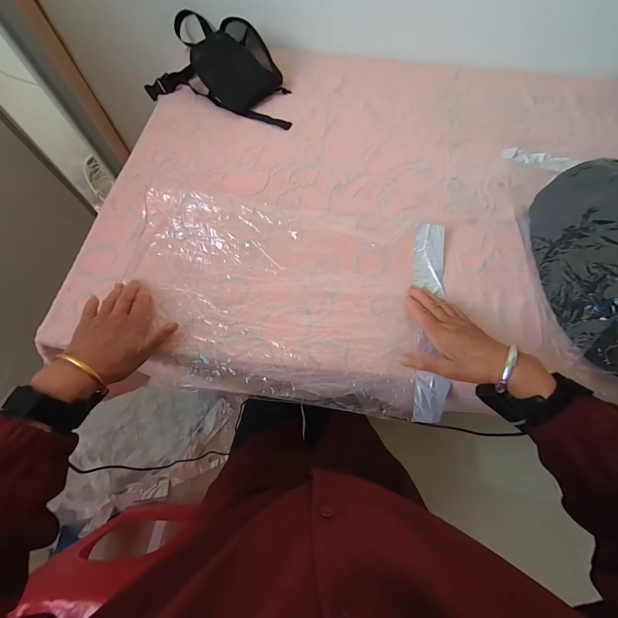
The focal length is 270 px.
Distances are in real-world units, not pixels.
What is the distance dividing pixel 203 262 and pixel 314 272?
0.559ft

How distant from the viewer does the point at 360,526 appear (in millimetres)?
251

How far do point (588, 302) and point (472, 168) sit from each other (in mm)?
331

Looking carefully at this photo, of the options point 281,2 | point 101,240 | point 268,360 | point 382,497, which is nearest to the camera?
point 382,497

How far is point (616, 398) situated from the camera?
0.36 meters

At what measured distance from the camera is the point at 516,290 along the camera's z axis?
0.42m

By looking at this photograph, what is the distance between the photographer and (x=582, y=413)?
0.26 metres

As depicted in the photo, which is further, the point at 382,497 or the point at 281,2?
the point at 281,2

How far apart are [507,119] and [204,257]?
2.340ft

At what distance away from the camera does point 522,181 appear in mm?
485

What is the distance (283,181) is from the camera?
1.658ft

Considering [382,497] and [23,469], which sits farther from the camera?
[382,497]

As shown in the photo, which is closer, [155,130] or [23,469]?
[23,469]

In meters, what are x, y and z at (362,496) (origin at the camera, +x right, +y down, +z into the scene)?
(0.057, 0.200, 0.292)

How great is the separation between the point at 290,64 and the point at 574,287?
0.73 m

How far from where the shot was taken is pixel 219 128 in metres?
0.56

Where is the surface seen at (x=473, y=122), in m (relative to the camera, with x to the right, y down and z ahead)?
(0.355, -0.403, 0.590)

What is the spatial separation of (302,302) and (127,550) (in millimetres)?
995

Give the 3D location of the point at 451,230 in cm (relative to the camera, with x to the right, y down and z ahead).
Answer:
(24.4, -13.5, 46.9)

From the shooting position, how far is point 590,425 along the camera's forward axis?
250 millimetres

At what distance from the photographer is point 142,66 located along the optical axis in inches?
31.68

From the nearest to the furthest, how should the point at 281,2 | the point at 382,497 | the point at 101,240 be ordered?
the point at 382,497, the point at 101,240, the point at 281,2

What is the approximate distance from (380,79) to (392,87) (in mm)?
37
